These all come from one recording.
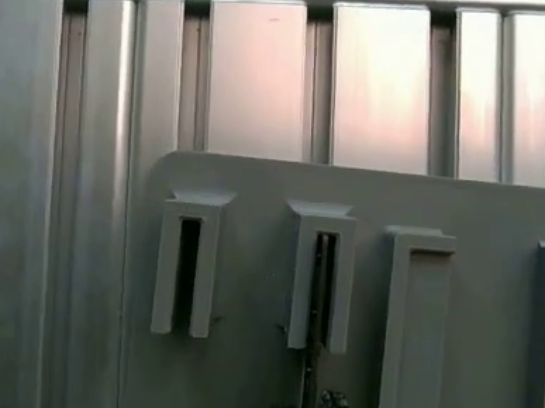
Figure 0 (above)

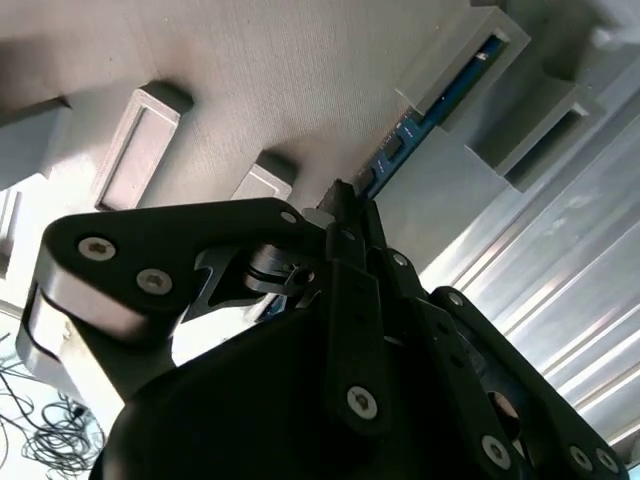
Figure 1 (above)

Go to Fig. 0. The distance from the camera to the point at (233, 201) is 16.6 cm.
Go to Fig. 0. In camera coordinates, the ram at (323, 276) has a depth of 15.0 cm.
